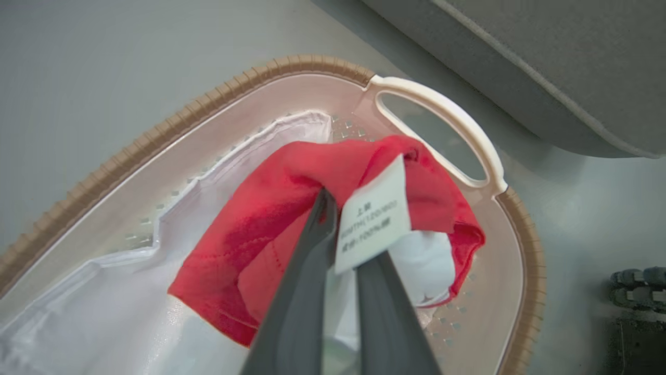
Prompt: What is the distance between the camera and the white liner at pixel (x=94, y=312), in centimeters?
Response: 16.7cm.

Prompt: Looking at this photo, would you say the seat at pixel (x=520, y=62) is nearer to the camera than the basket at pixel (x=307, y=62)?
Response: No.

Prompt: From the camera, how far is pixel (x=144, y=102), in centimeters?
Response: 30.9cm.

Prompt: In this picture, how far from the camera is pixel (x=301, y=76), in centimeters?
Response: 19.0cm.

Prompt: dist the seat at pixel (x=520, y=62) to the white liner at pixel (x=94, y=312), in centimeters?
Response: 43.6cm.

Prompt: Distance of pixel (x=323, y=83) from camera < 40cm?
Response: Yes.

